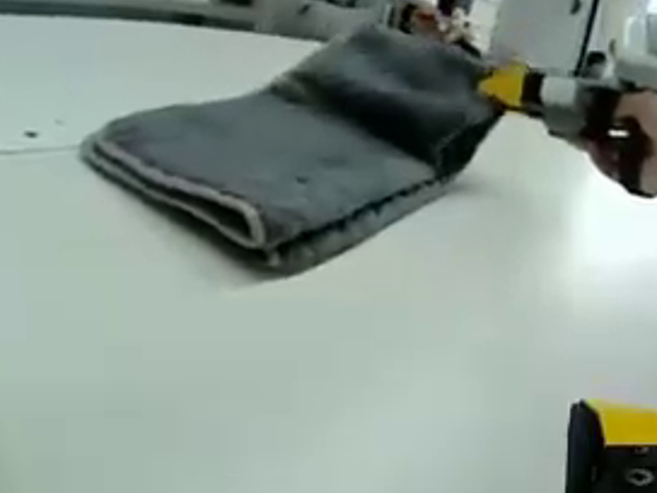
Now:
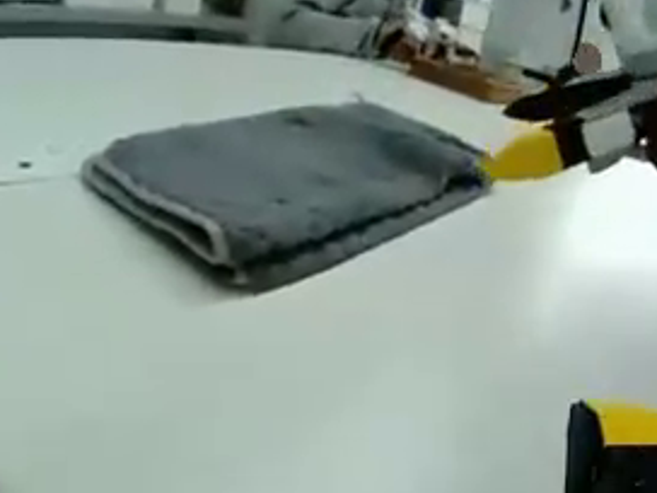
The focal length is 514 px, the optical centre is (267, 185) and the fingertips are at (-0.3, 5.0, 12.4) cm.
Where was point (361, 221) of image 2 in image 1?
[378, 200]
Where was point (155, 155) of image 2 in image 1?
[168, 134]
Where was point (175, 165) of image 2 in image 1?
[190, 144]
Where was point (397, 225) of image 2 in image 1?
[407, 204]
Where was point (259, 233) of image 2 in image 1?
[296, 215]
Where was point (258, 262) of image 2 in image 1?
[290, 244]
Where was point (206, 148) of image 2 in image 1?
[220, 125]
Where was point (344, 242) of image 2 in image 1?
[363, 222]
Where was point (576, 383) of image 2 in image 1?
[577, 382]
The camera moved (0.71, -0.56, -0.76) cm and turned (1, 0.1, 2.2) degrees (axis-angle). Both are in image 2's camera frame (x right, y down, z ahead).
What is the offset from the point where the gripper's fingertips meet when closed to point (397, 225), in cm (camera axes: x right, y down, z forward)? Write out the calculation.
In image 1: (407, 204)
Lens distortion: too large to triangulate
Estimated depth ≈ 33.0 cm
Right of the camera ≈ 8.6 cm
Down from the camera ≈ 2.7 cm
From the fingertips = (right, down, depth) - fingertips = (8.6, 2.7, 33.0) - (-0.3, 5.0, 12.4) = (8.9, -2.3, 20.6) cm
If I closed now, would that point be between the fingertips? no
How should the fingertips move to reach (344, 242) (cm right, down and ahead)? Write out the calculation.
In image 1: (363, 222)
Lens distortion: too large to triangulate
Estimated depth ≈ 28.7 cm
Right of the camera ≈ 4.4 cm
Down from the camera ≈ 3.3 cm
From the fingertips = (right, down, depth) - fingertips = (4.4, 3.3, 28.7) - (-0.3, 5.0, 12.4) = (4.7, -1.7, 16.3) cm
If I closed now, would that point be between the fingertips? no
